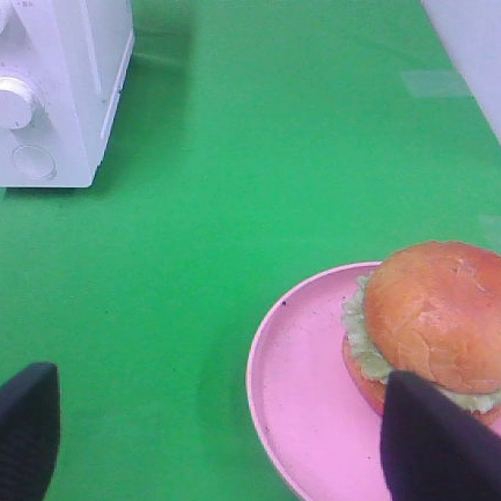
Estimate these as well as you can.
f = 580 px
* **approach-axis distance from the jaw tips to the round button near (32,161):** 39 centimeters
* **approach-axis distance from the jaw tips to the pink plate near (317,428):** 21 centimeters
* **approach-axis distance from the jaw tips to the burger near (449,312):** 18 centimeters
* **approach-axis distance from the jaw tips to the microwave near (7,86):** 35 centimeters
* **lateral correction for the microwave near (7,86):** left
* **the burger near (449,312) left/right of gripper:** right
